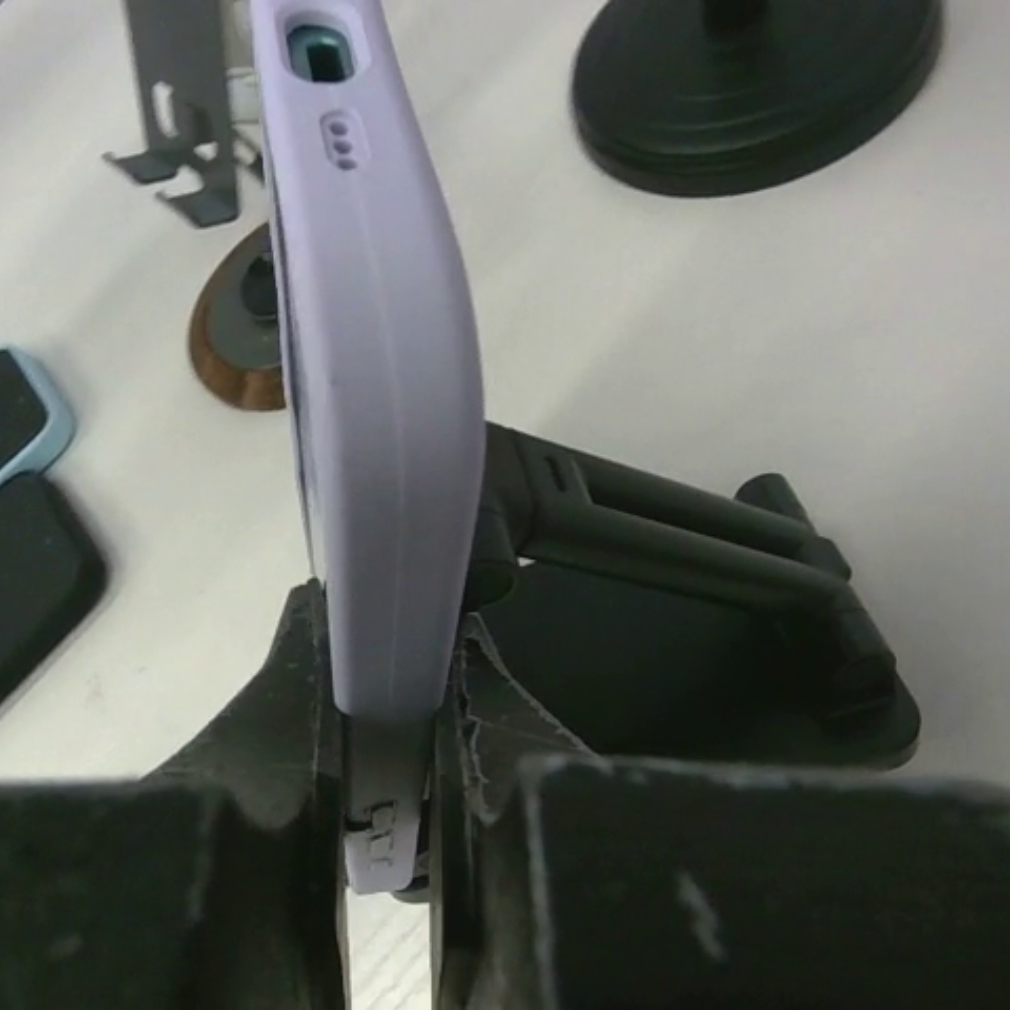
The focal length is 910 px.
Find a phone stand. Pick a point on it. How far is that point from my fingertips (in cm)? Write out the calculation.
Where the fingertips would meet: pixel (395, 610), depth ≈ 15.0 cm
Phone stand: pixel (729, 89), depth ≈ 27.3 cm
Ahead = object depth - fingertip depth = 27.3 - 15.0 = 12.3 cm
Right of the fingertips ≈ 9.9 cm
Down from the fingertips ≈ -14.3 cm
Straight-line distance = √(ahead² + right² + down²) = √(12.3² + 9.9² + (-14.3)²) = 21.3 cm
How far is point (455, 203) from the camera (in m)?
0.32
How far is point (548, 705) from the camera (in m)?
0.21
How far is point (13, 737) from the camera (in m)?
0.29
